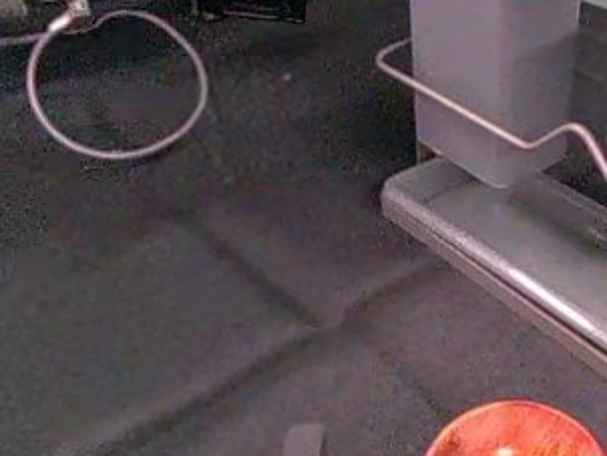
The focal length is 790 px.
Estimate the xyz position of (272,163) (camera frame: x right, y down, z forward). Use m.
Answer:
(-0.016, -0.035, 0.431)

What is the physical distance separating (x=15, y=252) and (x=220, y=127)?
0.419ft

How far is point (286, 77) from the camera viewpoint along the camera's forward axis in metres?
0.51

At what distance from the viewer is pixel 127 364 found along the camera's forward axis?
13.26 inches

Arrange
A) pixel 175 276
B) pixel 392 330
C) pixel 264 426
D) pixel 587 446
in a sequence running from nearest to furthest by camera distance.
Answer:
pixel 587 446, pixel 264 426, pixel 392 330, pixel 175 276

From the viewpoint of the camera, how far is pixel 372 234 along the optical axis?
1.233 feet

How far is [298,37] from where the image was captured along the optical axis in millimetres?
554

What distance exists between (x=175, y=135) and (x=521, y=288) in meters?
0.21

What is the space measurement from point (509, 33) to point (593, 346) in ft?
0.41

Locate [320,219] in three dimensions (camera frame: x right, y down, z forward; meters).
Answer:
(0.009, -0.004, 0.388)

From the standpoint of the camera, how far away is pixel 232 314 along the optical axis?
1.145 ft

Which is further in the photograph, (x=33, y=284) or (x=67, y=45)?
(x=67, y=45)

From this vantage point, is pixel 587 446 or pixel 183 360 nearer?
pixel 587 446

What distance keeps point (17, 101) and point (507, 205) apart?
311mm

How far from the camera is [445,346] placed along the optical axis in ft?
1.04

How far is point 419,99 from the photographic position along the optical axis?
0.34 m

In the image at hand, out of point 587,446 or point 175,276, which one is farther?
point 175,276

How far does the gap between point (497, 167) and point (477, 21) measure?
6.2 cm

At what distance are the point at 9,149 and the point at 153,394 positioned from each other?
210 mm

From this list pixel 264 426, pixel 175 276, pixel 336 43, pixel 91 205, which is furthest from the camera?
pixel 336 43

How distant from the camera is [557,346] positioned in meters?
0.31

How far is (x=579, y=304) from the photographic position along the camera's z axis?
311mm

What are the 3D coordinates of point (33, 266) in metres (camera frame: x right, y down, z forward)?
(-0.122, 0.016, 0.390)
